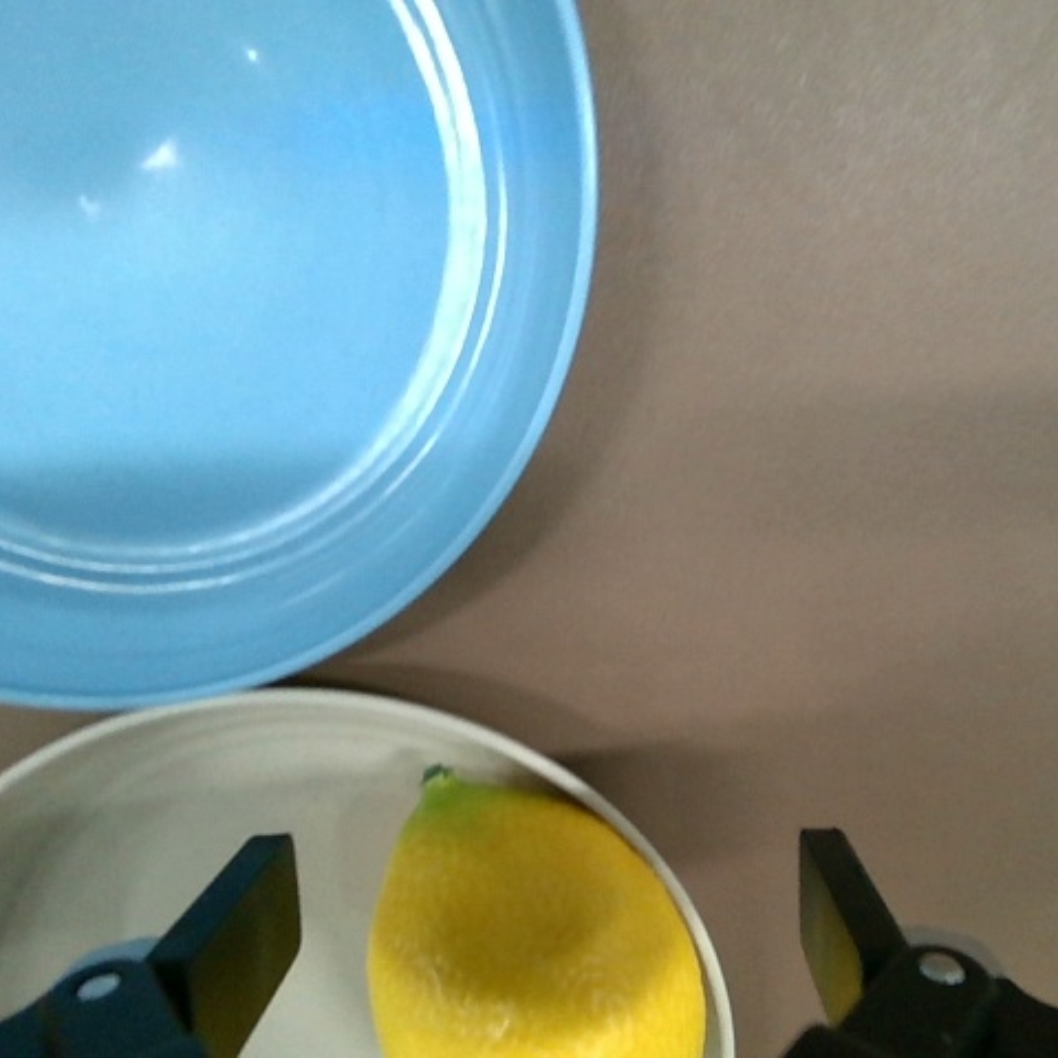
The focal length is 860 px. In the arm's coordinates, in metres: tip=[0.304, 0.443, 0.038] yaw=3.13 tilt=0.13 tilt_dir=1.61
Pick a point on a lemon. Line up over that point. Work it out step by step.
Lemon: pixel (536, 937)
Going straight down, the gripper lands at: (555, 776)
Offset right in the picture ≈ -0.003 m
Offset up in the picture ≈ -0.020 m
Picture right, in the arm's axes = (cos(yaw), sin(yaw)) = (cos(3.13), sin(3.13)) = (-1.000, 0.012)
Picture up, in the arm's axes = (-sin(yaw), cos(yaw)) = (-0.012, -1.000)
Move = offset right * picture right + offset up * picture up = -0.003 * (-1.000, 0.012) + (-0.020) * (-0.012, -1.000) = (0.003, 0.020) m
Target = tip + move = (0.304, 0.443) + (0.003, 0.020) = (0.307, 0.463) m
Length of the move = sqrt(0.003^2 + 0.020^2) = 0.02022 m
Lined up to begin with (within 0.02 m)? 0.02022 >= 0.02, so no
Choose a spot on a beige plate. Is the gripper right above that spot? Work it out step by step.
Beige plate: pixel (95, 851)
Going straight down, the gripper lands at: (555, 776)
Offset right in the picture ≈ -0.114 m
Offset up in the picture ≈ -0.027 m
Picture right, in the arm's axes = (cos(yaw), sin(yaw)) = (cos(3.13), sin(3.13)) = (-1.000, 0.012)
Picture up, in the arm's axes = (-sin(yaw), cos(yaw)) = (-0.012, -1.000)
Move = offset right * picture right + offset up * picture up = -0.114 * (-1.000, 0.012) + (-0.027) * (-0.012, -1.000) = (0.114, 0.026) m
Target = tip + move = (0.304, 0.443) + (0.114, 0.026) = (0.418, 0.469) m
Length of the move = sqrt(0.114^2 + 0.026^2) = 0.117 m
Lined up (within 0.02 m)? 0.117 >= 0.02, so no
